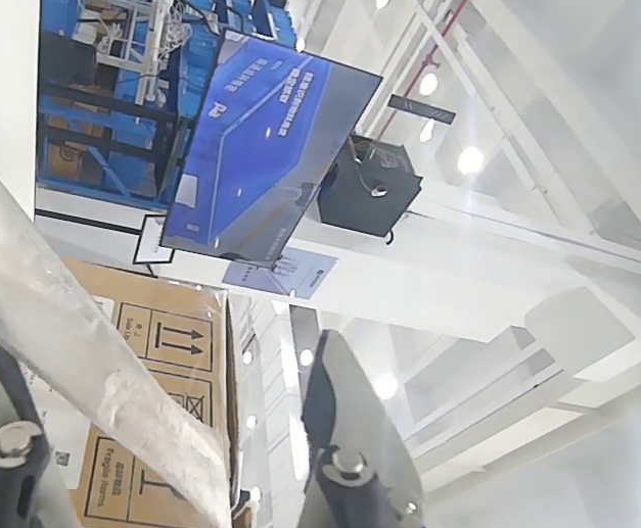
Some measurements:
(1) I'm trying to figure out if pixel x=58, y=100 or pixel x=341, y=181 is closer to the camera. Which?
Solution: pixel x=58, y=100
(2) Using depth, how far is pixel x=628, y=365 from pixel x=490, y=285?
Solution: 1.14 m
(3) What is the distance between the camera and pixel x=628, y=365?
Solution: 4.08 m
